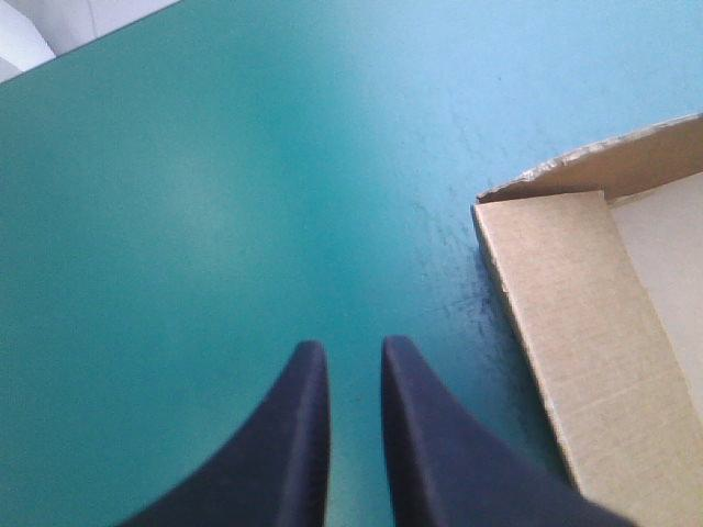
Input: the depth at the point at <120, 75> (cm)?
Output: The camera is 45.5 centimeters from the point at <120, 75>.
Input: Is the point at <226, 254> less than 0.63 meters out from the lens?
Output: Yes
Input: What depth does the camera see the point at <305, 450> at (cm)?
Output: Somewhere near 7.7 centimeters.
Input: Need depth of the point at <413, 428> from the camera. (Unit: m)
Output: The point at <413, 428> sits about 0.081 meters away.
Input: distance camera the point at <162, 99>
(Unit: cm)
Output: That's 44.0 centimeters.
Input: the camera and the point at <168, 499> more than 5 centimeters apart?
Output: Yes
